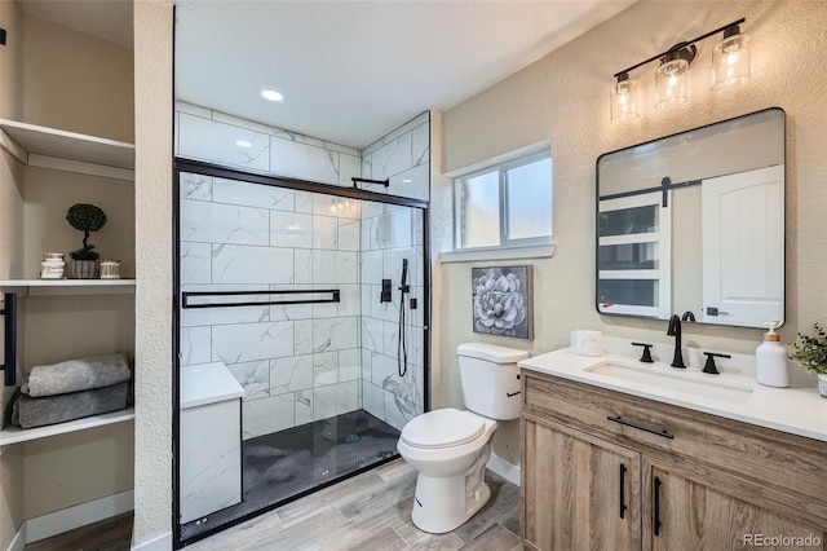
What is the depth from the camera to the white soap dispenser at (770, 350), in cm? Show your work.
Edges: (771, 321), (772, 387)
Physical size across the view ≈ 22.4 cm
Size in the image = √((772 − 771)² + (387 − 321)²) = 66 px
Focal length ≈ 350 px
Depth = focal length × physical size / size in the image = 350 × 22.4 / 66 = 118.8 cm
